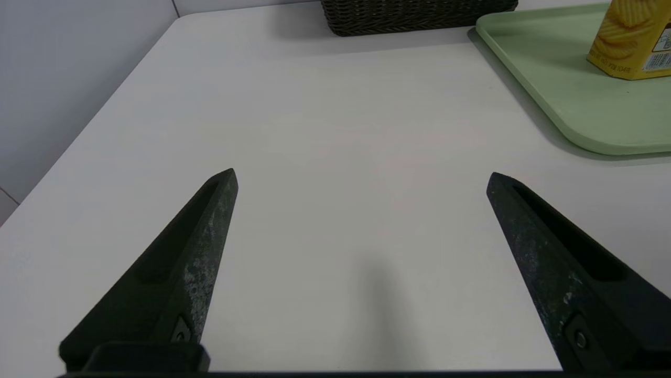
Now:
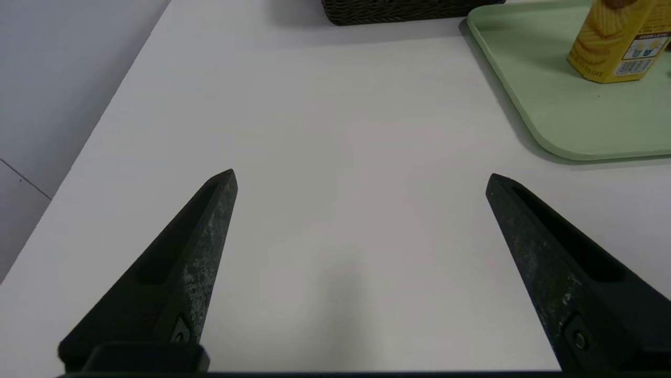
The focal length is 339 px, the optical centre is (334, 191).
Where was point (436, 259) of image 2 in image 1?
[462, 265]
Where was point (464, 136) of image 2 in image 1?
[483, 134]
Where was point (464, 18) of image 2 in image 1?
[472, 26]
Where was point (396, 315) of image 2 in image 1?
[416, 332]
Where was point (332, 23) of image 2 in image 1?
[335, 34]
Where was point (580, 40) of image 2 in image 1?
[600, 36]
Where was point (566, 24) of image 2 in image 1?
[581, 29]
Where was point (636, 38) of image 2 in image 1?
[667, 26]
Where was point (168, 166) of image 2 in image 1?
[154, 168]
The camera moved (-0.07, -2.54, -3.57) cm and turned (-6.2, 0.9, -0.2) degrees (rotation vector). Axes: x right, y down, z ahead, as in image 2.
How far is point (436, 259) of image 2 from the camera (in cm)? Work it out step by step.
In image 1: (462, 265)
Lens distortion: small
With the camera's turn undone = (462, 265) rotated by (6.2, -0.9, 0.2) degrees = (454, 227)
Parallax in y = 227 - 259 = -32 px
Pixels from centre = 227 - 191 = 36 px
Depth = (focal length * move down - pixels from centre * move ahead) / parallax = (339 * (-2.54) - 36 * (-3.57)) / (-32) = (-861.06 - (-128.52)) / (-32) = -732.54 / (-32) = 22.9 cm
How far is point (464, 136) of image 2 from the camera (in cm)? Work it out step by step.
In image 1: (483, 134)
Lens distortion: small
With the camera's turn undone = (483, 134) rotated by (6.2, -0.9, 0.2) degrees = (480, 96)
Parallax in y = 96 - 136 = -40 px
Pixels from centre = 96 - 191 = -95 px
Depth = (focal length * move down - pixels from centre * move ahead) / parallax = (339 * (-2.54) - (-95) * (-3.57)) / (-40) = (-861.06 - 339.15) / (-40) = -1200.21 / (-40) = 30.0 cm
